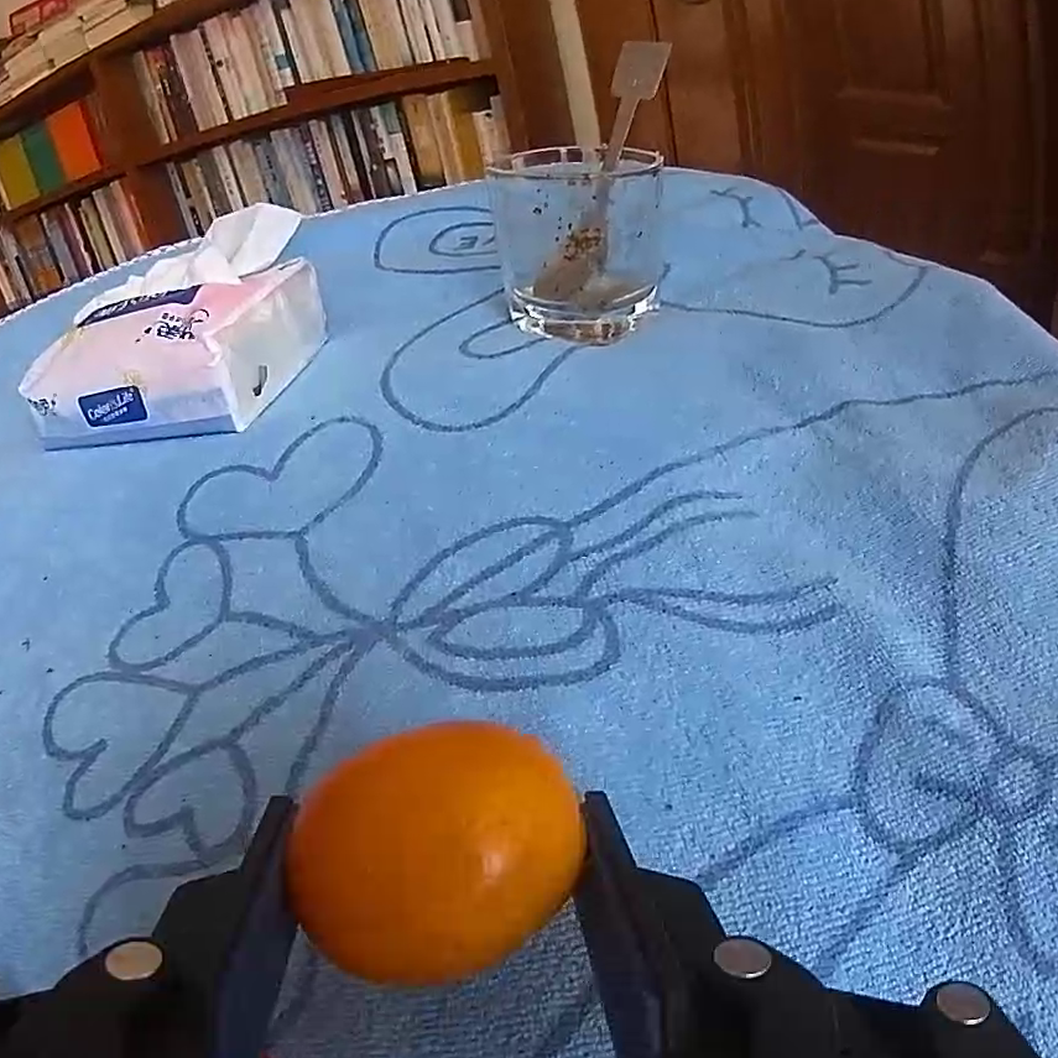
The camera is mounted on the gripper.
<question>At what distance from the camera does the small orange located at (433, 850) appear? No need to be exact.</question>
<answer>The camera's distance to the small orange located at (433, 850) comes out to 4 in.</answer>
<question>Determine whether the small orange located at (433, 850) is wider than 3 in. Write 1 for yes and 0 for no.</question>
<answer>0</answer>
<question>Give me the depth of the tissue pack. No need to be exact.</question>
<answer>From the look of it, the tissue pack is 11 in from the camera.</answer>
